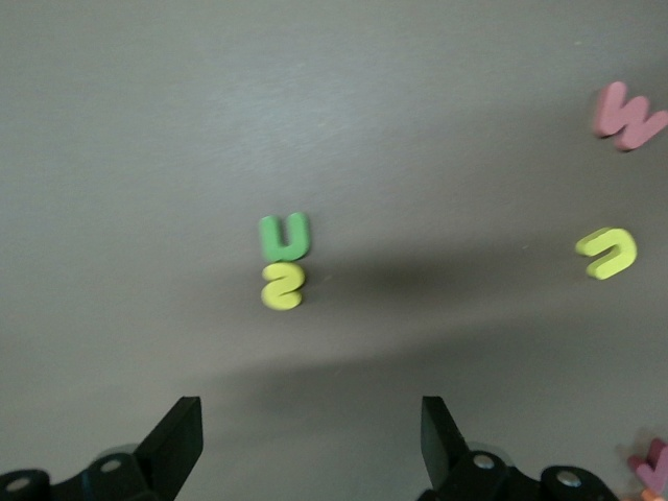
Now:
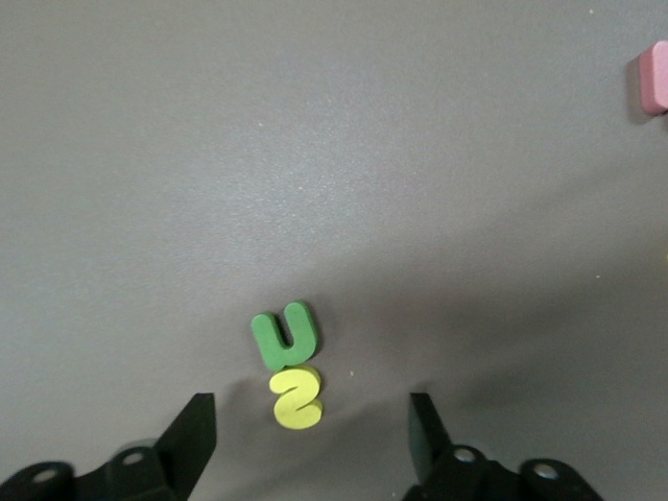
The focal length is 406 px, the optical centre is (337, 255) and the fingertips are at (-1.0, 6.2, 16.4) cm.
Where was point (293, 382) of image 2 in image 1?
[282, 273]
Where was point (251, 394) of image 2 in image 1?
[246, 276]
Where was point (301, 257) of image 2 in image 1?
[310, 179]
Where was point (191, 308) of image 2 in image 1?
[211, 200]
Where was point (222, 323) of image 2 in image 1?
[236, 217]
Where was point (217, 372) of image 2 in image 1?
[223, 255]
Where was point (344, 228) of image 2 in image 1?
[349, 165]
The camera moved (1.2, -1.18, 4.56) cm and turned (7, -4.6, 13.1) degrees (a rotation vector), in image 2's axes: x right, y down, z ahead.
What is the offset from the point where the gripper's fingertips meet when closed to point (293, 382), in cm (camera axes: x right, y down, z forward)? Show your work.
Match in image 1: (282, 273)
Lens distortion: small
With the camera's turn undone = (282, 273) rotated by (-7, 4.6, -13.1) degrees = (325, 331)
Shift in y = 331 - 382 = -51 px
Pixels from centre = 331 - 255 = 76 px
Depth = (focal length * move down - pixels from centre * move ahead) / shift = (406 * (-1.18) - 76 * 4.56) / (-51) = (-479.08 - 346.56) / (-51) = -825.64 / (-51) = 16.2 cm
Right of the camera = (x - centre x) * depth / focal length = (293 - 337) * 16.2 / 406 = -1.8 cm
Down from the camera = (y - centre y) * depth / focal length = (382 - 255) * 16.2 / 406 = 5.1 cm
From the fingertips = (right, down, depth) - fingertips = (-1.8, 5.1, 16.2) - (-1.0, 6.2, 16.4) = (-0.8, -1.1, -0.2) cm
Is that point where the fingertips would close? maybe
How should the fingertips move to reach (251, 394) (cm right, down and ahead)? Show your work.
Match in image 1: (246, 276)
Lens distortion: small
With the camera's turn undone = (246, 276) rotated by (-7, 4.6, -13.1) degrees = (291, 342)
Shift in y = 342 - 394 = -52 px
Pixels from centre = 342 - 255 = 87 px
Depth = (focal length * move down - pixels from centre * move ahead) / shift = (406 * (-1.18) - 87 * 4.56) / (-52) = (-479.08 - 396.72) / (-52) = -875.8 / (-52) = 16.8 cm
Right of the camera = (x - centre x) * depth / focal length = (251 - 337) * 16.8 / 406 = -3.6 cm
Down from the camera = (y - centre y) * depth / focal length = (394 - 255) * 16.8 / 406 = 5.8 cm
From the fingertips = (right, down, depth) - fingertips = (-3.6, 5.8, 16.8) - (-1.0, 6.2, 16.4) = (-2.6, -0.4, 0.4) cm
Is that point where the fingertips would close? maybe
